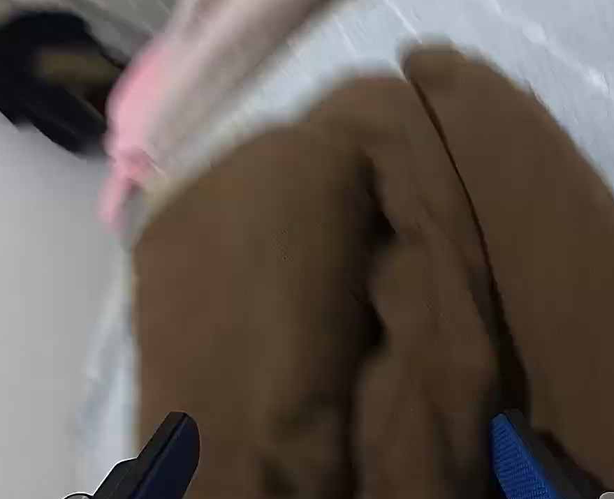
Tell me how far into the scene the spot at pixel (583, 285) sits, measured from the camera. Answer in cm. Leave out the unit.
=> 13.4
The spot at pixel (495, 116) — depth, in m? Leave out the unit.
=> 0.196
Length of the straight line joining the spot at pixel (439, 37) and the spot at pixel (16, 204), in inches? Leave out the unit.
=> 73.3
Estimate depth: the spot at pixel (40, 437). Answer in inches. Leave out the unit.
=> 47.4
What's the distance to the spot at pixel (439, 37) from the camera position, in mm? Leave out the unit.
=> 335
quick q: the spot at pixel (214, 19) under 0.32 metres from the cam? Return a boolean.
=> false
